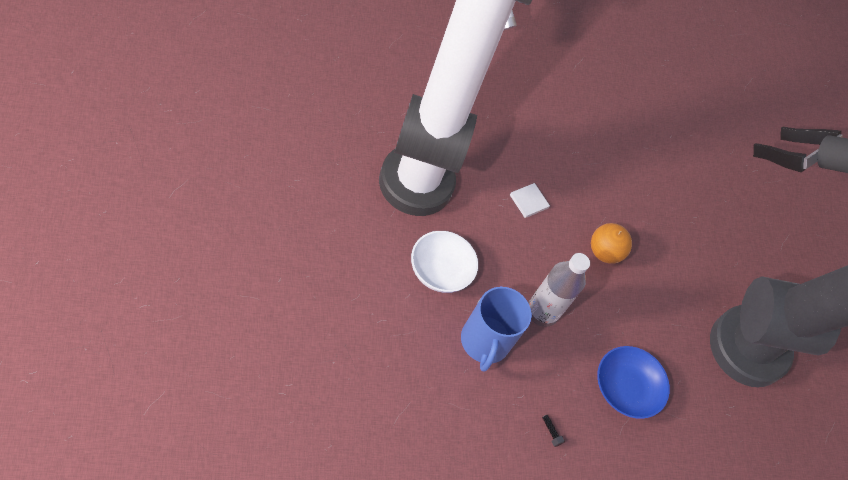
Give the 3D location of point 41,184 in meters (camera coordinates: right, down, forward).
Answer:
(-0.620, -0.090, 1.581)

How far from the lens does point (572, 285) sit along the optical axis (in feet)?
5.030

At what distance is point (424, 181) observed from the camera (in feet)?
5.433

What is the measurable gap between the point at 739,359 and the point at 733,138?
0.506 meters

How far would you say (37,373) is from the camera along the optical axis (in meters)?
1.433

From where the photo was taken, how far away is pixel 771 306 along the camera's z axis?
1543 mm

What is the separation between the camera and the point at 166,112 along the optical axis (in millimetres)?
1697

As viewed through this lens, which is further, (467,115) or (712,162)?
(712,162)

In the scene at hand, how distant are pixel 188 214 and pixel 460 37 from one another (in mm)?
553

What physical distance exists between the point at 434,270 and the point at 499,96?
415 mm

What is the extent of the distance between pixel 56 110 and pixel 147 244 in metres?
0.300

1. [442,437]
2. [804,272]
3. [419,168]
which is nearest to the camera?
[442,437]

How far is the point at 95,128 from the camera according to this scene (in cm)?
165.2

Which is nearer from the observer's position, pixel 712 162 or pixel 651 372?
pixel 651 372

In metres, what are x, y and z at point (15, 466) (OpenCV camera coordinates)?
(-0.572, 0.317, 1.365)

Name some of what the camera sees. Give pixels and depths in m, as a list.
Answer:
- tile (529,200): 1.762 m
- bolt (553,432): 1.550 m

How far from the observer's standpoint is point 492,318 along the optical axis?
1.635 meters

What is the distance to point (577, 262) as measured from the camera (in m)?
1.508
